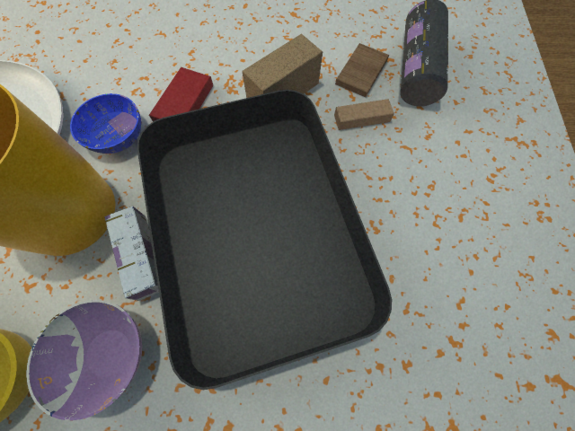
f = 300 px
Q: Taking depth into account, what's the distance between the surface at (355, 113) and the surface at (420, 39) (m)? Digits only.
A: 0.121
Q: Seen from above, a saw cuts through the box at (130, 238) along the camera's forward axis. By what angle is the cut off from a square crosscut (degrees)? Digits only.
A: 66
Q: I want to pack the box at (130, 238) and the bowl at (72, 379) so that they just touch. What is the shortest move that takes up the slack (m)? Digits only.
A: 0.008
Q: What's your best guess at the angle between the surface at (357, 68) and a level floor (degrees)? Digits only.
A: 0
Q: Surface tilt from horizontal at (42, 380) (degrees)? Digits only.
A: 69
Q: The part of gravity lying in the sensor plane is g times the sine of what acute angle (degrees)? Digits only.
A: 20
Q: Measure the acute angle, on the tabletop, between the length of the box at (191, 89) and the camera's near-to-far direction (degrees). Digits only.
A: 20
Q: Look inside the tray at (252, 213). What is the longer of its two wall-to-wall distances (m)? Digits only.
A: 0.266
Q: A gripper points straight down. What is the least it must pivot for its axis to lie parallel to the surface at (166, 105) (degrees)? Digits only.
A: 90
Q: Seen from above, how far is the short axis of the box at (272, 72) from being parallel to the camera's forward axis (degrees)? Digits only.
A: 41
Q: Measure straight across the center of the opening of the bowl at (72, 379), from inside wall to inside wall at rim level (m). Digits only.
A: 0.088
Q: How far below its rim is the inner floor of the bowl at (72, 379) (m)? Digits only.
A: 0.038
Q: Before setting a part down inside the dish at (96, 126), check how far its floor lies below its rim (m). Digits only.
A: 0.021
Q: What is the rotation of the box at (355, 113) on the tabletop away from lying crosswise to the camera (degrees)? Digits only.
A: 11
